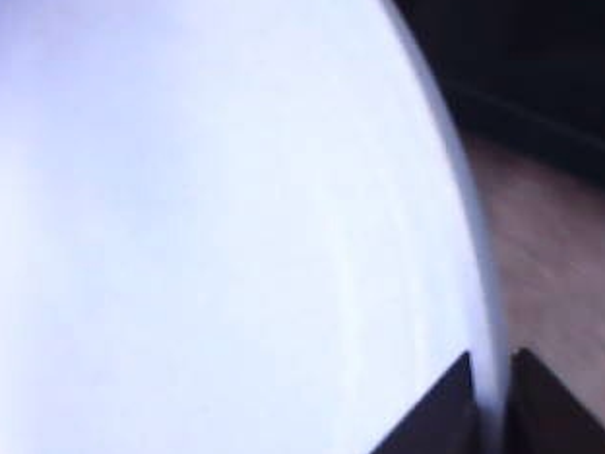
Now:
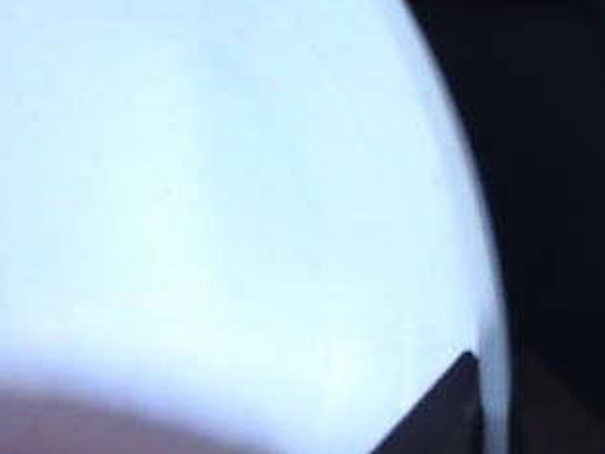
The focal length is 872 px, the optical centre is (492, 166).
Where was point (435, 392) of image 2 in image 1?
on the gripper
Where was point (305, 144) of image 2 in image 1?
out of view
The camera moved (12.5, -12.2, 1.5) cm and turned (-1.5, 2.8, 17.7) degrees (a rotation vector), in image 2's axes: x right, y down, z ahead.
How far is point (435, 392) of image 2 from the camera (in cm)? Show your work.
In image 1: it moves with the camera, so can't triangulate
Estimated depth: about 10.6 cm
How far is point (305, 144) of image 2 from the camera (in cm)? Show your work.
In image 1: out of view, so can't triangulate
Estimated depth: about 14.2 cm
